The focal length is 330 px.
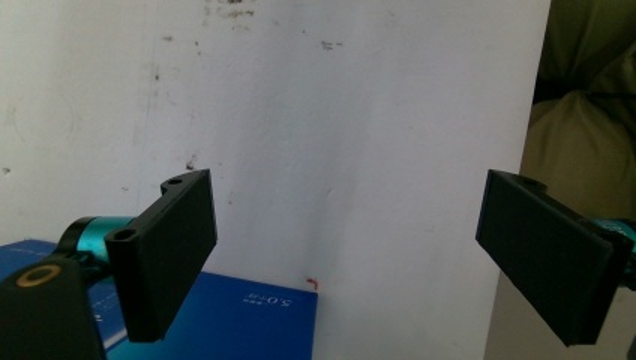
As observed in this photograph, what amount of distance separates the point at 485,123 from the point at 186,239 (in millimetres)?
244

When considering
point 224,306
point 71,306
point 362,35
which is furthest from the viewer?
point 362,35

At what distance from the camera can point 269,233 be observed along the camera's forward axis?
0.265 metres

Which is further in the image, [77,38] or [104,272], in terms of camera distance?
[77,38]

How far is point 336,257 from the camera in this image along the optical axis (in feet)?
0.869

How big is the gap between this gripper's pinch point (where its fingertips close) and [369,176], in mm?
150

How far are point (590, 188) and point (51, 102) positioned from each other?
540mm

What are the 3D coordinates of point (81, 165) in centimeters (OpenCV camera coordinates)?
(-19.4, -1.2, 26.6)

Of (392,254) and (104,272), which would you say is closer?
(104,272)

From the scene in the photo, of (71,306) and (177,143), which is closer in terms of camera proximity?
(71,306)

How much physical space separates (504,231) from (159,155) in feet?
0.825

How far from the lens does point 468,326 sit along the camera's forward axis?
267 millimetres

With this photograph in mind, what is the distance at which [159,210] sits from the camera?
7.6cm

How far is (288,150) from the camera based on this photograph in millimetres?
260

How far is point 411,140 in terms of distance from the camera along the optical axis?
256mm

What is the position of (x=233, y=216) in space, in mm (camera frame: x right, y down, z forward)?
(-69, 30, 265)

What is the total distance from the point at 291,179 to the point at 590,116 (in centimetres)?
37.3

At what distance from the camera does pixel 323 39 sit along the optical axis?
25.3 cm

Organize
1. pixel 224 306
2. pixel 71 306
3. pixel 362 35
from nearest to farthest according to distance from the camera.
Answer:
pixel 71 306 < pixel 224 306 < pixel 362 35

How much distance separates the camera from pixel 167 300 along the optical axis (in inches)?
2.91

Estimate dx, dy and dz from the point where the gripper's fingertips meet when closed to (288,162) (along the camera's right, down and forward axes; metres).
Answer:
(-0.033, -0.021, 0.147)

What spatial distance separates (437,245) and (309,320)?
0.386ft

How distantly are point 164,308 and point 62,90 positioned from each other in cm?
27.6

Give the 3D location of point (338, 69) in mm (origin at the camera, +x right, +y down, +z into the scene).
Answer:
(16, -86, 254)

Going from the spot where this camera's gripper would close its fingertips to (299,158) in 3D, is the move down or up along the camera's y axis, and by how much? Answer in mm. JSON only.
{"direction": "up", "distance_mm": 25}

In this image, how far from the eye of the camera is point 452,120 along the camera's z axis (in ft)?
0.834

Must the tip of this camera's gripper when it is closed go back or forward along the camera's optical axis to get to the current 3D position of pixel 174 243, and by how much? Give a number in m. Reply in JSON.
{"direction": "back", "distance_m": 0.036}
